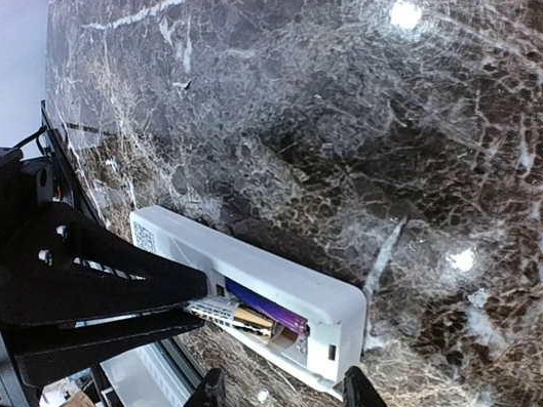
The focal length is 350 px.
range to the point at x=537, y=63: 6 cm.
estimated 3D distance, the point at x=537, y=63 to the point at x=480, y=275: 6 cm.
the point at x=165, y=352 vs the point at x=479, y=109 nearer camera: The point at x=479, y=109.
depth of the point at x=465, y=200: 8 cm.
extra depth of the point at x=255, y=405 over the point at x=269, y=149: 6 cm.
